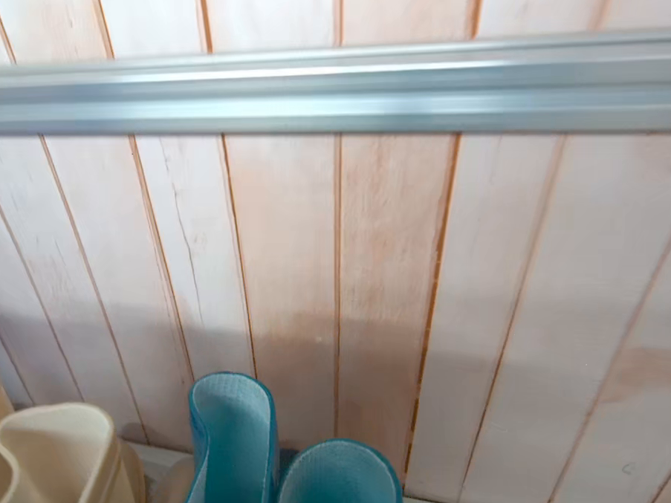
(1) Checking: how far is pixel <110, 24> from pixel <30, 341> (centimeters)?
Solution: Approx. 34.2 cm
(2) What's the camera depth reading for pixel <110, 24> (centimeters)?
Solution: Approx. 29.6 cm
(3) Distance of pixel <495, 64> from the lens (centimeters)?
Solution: Approx. 26.0 cm
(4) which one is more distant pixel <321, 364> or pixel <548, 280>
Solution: Pixel <321, 364>
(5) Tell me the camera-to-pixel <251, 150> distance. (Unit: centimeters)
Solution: Approx. 32.4 cm
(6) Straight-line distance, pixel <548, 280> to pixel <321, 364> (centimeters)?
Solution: Approx. 17.8 cm
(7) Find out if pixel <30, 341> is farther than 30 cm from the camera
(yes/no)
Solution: Yes
